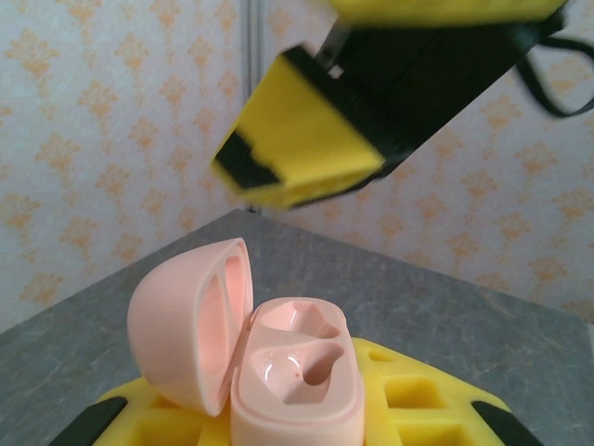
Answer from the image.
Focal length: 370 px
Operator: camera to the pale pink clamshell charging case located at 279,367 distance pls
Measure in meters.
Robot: Depth: 0.060 meters.
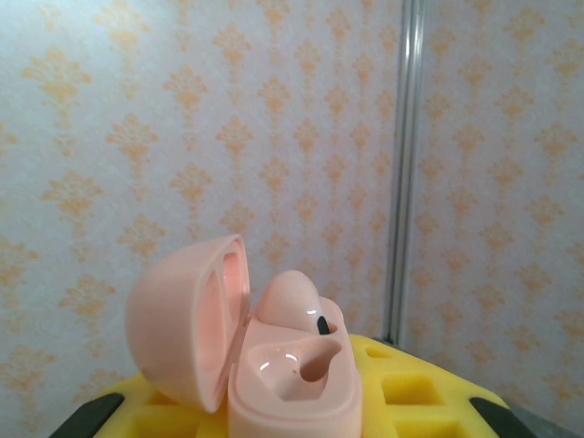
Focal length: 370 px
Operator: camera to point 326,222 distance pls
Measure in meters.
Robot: Depth: 0.690 meters.
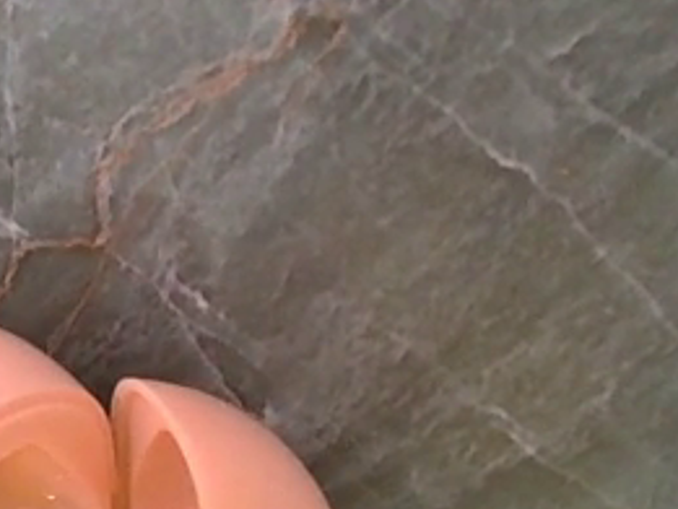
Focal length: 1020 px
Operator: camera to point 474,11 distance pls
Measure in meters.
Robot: Depth: 0.079 meters.
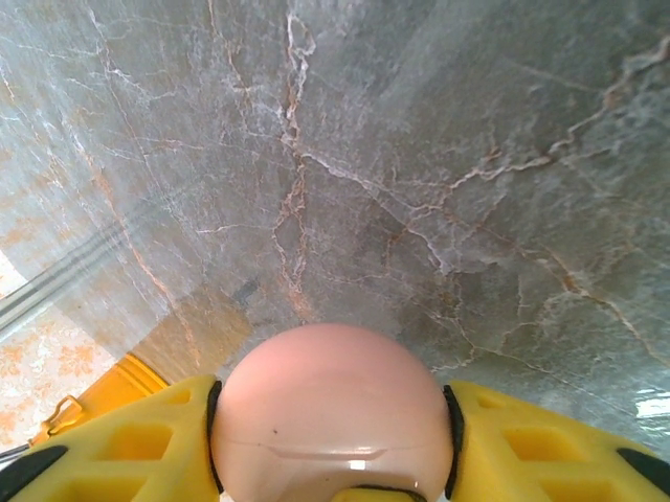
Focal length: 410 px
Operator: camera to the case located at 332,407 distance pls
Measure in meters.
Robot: Depth: 0.072 meters.
